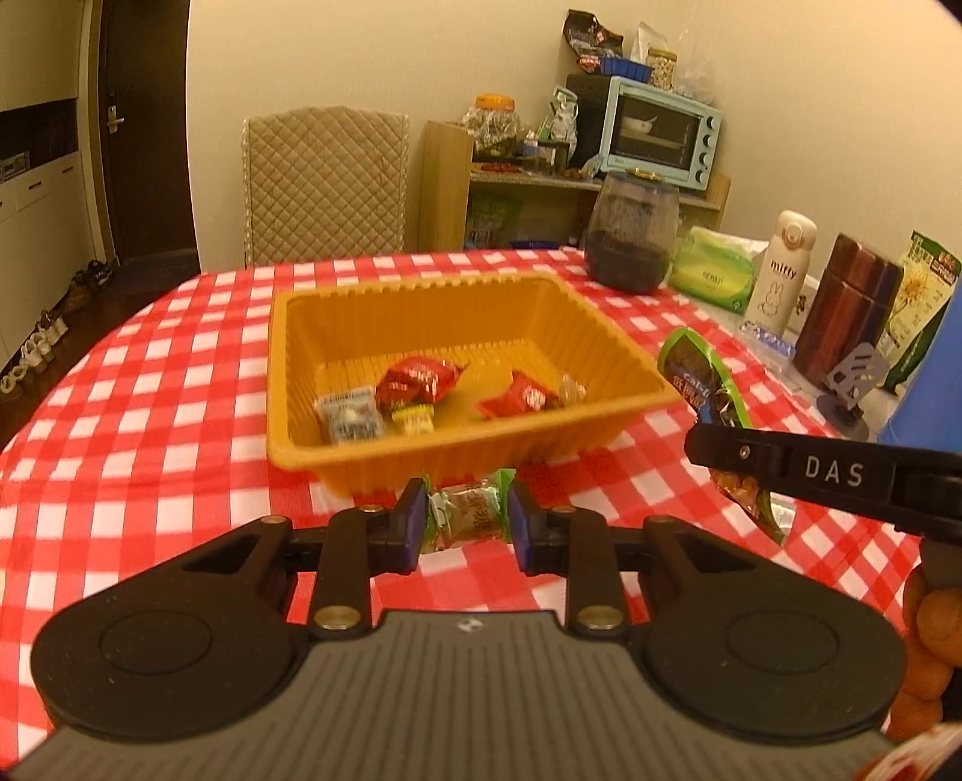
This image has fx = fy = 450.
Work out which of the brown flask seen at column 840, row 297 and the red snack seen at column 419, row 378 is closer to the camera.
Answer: The red snack
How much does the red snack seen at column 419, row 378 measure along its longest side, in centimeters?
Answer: 6.6 centimeters
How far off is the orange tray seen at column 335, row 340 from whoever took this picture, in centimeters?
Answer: 39.4 centimeters
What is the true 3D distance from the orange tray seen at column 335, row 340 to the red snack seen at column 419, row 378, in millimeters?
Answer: 101 millimeters
